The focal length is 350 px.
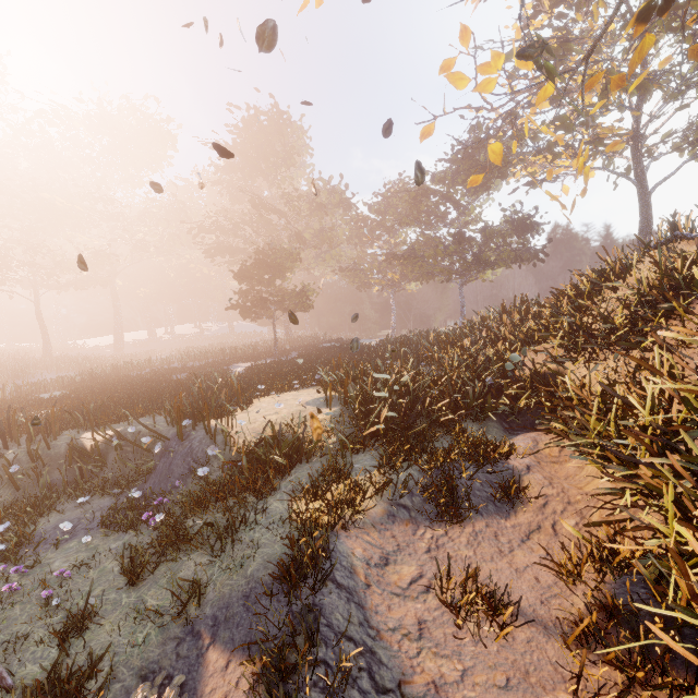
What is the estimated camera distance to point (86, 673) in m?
3.76

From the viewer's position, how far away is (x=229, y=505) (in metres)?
6.85

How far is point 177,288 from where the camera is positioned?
75500 mm

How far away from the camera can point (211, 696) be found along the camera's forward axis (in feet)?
12.0

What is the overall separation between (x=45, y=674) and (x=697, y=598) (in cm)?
707

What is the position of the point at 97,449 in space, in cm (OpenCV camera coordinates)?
(-709, 285, 984)

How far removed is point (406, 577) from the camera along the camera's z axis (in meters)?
5.20

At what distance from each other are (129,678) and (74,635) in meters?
1.20

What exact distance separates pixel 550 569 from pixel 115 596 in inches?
252

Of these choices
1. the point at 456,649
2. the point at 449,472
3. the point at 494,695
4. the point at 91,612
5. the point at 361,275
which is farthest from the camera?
the point at 361,275

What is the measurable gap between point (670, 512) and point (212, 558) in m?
6.15

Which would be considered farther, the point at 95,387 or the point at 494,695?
the point at 95,387

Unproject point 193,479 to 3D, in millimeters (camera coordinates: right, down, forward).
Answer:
(-3481, 2919, 7816)

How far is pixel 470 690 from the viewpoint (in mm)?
3545

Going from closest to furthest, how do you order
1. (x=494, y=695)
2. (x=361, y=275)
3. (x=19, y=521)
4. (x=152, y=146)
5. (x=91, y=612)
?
(x=494, y=695) < (x=91, y=612) < (x=19, y=521) < (x=361, y=275) < (x=152, y=146)

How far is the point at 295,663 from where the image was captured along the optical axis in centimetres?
358

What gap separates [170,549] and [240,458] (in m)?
2.74

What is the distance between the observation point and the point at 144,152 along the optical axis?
174 ft

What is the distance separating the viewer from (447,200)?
33875 mm

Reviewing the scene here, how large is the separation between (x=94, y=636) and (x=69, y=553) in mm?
2648

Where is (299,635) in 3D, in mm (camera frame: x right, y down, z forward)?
(-536, 3094, 3771)

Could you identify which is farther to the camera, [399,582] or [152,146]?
[152,146]

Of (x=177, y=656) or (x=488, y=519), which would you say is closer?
(x=177, y=656)
